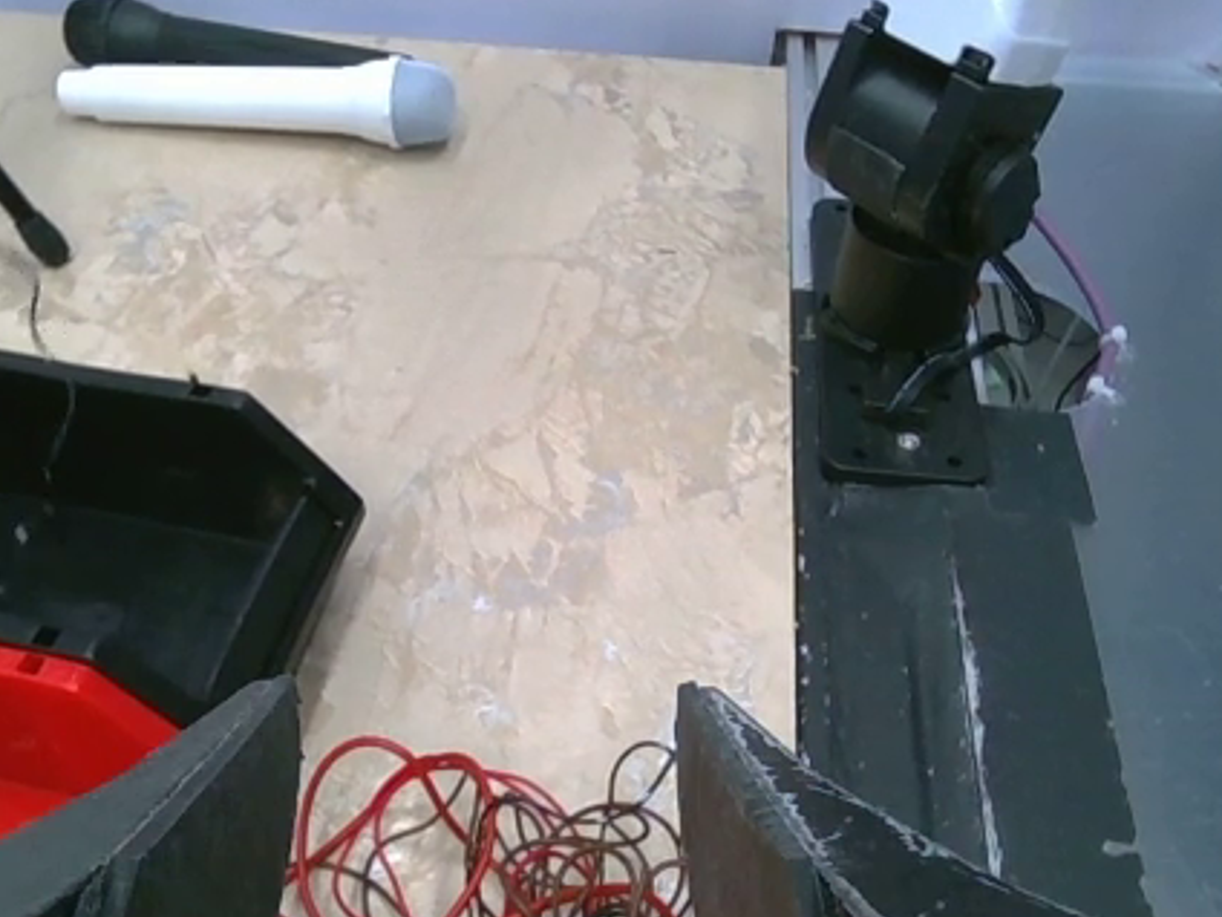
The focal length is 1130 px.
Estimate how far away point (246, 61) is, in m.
0.656
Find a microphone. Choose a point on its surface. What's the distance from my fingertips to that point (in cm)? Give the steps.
Where the fingertips would meet: at (483, 711), depth ≈ 14.8 cm
Microphone: at (390, 99), depth ≈ 61.9 cm
Forward = object depth - fingertip depth = 61.9 - 14.8 = 47.1 cm
Right of the fingertips ≈ -7.8 cm
Down from the fingertips ≈ -26.0 cm
Distance = √(forward² + right² + down²) = √(47.1² + (-7.8)² + (-26.0)²) = 54.4 cm
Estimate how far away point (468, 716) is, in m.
0.411
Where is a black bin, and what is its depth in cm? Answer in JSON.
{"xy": [139, 529], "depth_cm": 46.4}
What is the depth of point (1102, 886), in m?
0.364
